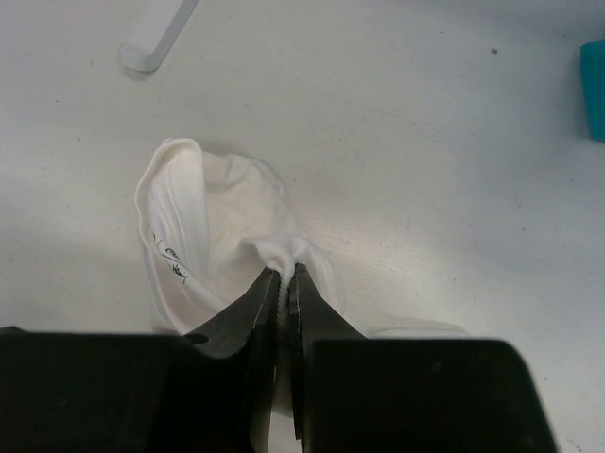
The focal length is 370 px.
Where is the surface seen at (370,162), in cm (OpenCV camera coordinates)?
(6.4, -6.7, 35.5)

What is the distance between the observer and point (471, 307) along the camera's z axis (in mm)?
335

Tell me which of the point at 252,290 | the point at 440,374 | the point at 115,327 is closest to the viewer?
the point at 440,374

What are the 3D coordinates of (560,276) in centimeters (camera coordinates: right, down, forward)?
(23.7, 4.1, 33.7)

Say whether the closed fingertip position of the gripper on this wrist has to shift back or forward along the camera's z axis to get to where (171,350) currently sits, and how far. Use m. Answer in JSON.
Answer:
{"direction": "back", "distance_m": 0.116}

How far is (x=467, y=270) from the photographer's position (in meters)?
0.339

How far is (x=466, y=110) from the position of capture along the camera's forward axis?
36.0 centimetres

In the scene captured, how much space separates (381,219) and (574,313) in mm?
194

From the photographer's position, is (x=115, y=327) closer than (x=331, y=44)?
Yes

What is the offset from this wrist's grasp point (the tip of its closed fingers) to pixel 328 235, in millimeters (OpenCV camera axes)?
(30, -13, 197)

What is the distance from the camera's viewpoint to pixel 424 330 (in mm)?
333

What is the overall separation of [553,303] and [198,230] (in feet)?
1.049

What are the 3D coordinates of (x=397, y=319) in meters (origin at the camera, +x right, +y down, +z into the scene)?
(0.086, 0.079, 0.335)

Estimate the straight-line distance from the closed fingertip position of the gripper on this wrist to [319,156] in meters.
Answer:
0.227

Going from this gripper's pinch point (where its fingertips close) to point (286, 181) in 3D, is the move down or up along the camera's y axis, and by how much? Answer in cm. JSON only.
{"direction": "up", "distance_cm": 6.5}

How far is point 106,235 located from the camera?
1.149 ft

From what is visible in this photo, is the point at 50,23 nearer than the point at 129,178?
No

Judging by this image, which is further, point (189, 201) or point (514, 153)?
point (514, 153)

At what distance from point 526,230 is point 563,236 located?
1.39 inches

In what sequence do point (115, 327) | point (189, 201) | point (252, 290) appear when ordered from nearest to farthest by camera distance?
1. point (252, 290)
2. point (189, 201)
3. point (115, 327)

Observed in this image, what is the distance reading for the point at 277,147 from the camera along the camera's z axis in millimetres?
359

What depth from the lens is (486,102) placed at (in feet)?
1.183

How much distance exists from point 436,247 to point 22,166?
1.341 ft

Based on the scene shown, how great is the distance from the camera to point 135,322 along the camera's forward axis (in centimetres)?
33.8

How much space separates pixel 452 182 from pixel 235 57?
24.8 cm

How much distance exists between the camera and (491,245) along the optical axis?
13.46 inches

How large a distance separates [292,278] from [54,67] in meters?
0.397
